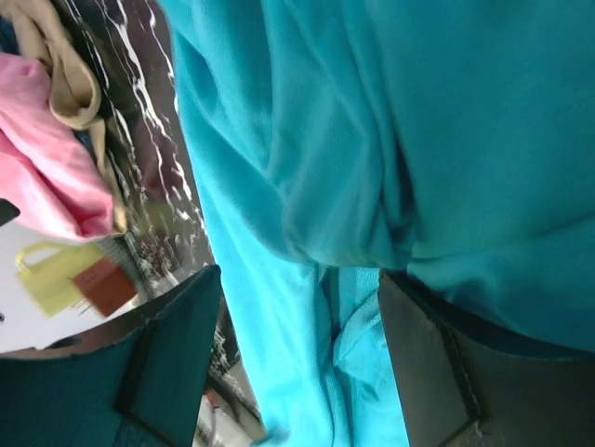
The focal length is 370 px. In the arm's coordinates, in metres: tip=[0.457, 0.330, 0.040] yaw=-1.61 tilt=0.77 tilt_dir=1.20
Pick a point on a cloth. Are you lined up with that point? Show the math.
Cloth: pixel (42, 37)
Spot straight below the gripper: (303, 270)
Gap right in the image ≈ -0.264 m
Gap up in the image ≈ 0.061 m
Image right, in the arm's axes = (cos(yaw), sin(yaw)) = (cos(-1.61), sin(-1.61)) = (-0.039, -0.999)
Image up, in the arm's axes = (-sin(yaw), cos(yaw)) = (0.999, -0.039)
Move = gap right * image right + gap up * image up = -0.264 * (-0.039, -0.999) + 0.061 * (0.999, -0.039) = (0.071, 0.261) m
Target = tip + move = (0.457, 0.330) + (0.071, 0.261) = (0.528, 0.591) m
Length of the move = sqrt(0.071^2 + 0.261^2) = 0.270 m
Lined up (within 0.02 m)? 0.270 >= 0.02, so no
